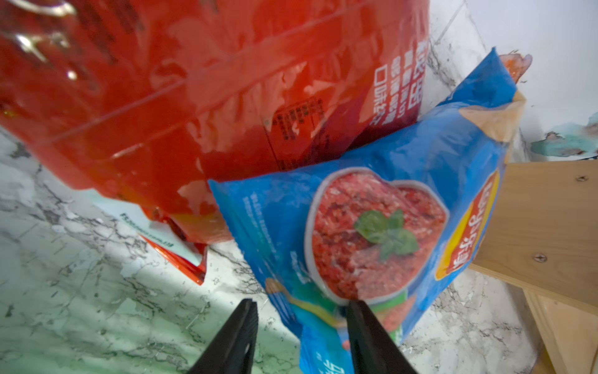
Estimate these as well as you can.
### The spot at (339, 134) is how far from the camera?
10 centimetres

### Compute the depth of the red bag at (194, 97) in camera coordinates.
7 centimetres

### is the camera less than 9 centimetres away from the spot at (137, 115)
yes

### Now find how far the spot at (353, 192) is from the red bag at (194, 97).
7 centimetres

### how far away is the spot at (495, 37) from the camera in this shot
23 centimetres

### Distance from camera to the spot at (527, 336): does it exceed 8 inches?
yes

